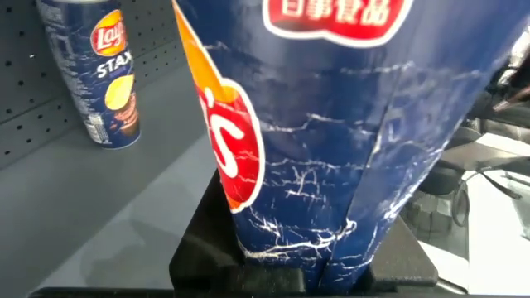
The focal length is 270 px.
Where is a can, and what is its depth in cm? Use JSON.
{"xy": [84, 21], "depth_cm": 25.5}
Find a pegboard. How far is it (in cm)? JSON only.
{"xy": [39, 115], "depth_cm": 33.6}
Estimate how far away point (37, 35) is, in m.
0.292
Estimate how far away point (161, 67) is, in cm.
50.9
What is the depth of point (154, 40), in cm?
46.5
